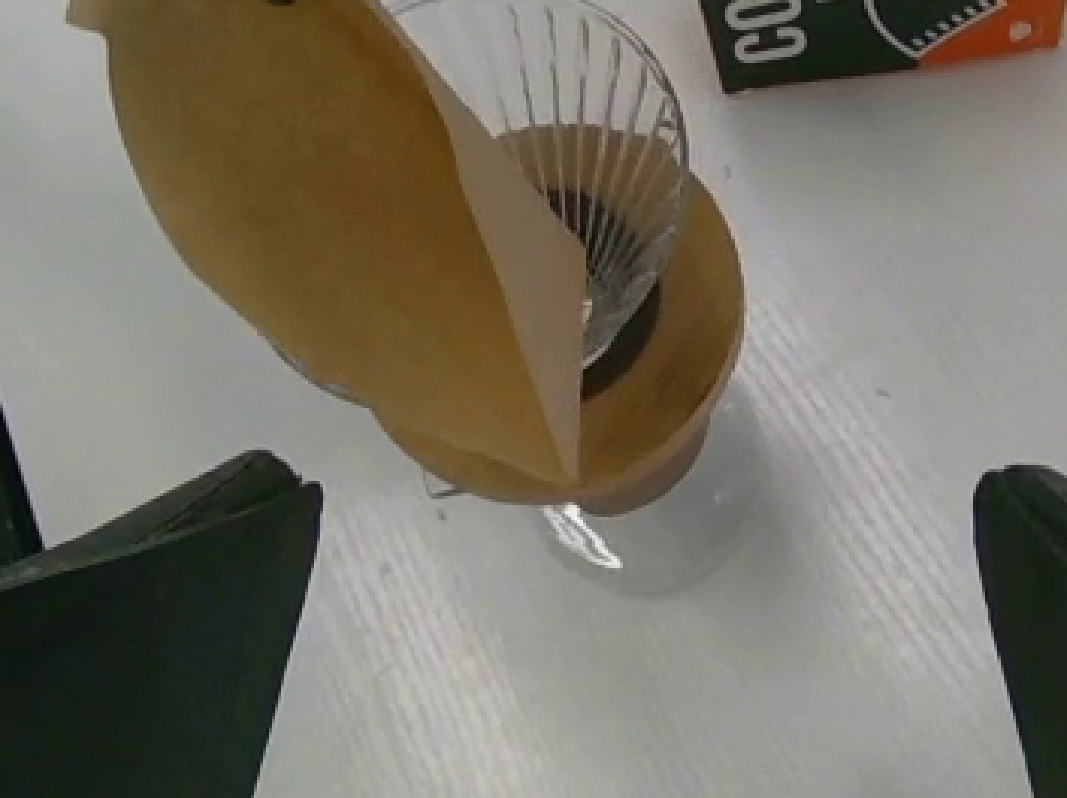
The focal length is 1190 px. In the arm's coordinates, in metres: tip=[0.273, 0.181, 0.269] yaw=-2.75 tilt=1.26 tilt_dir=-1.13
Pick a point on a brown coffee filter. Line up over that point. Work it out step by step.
Brown coffee filter: at (324, 182)
Where the gripper would land: (787, 682)
Error right in the picture ~ -0.057 m
Error up in the picture ~ 0.056 m
Picture right, in the arm's axes = (cos(yaw), sin(yaw)) = (cos(-2.75), sin(-2.75)) = (-0.924, -0.382)
Picture up, in the arm's axes = (-sin(yaw), cos(yaw)) = (0.382, -0.924)
Move = error right * picture right + error up * picture up = -0.057 * (-0.924, -0.382) + 0.056 * (0.382, -0.924) = (0.074, -0.030) m
Goal = tip + move = (0.273, 0.181) + (0.074, -0.030) = (0.347, 0.151) m
Distance to move = sqrt(0.074**2 + (-0.030)**2) = 0.080 m
Lined up before the move (within 0.02 m)? 0.080 >= 0.02, so no
